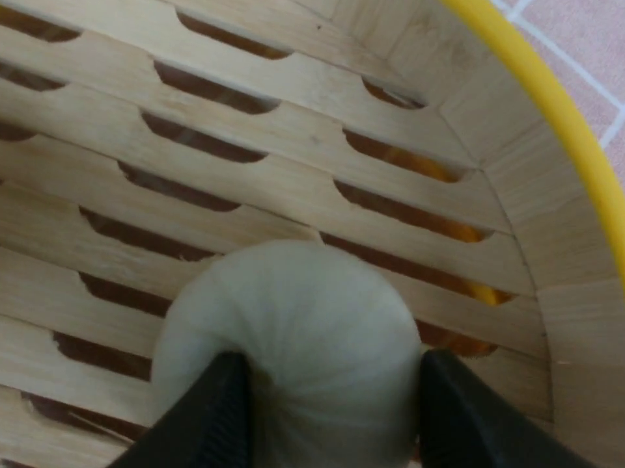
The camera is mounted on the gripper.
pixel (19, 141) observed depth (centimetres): 13.9
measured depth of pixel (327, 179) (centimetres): 14.9
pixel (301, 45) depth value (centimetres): 15.7
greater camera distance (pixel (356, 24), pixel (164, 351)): pixel (356, 24)
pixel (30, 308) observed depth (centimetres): 13.2
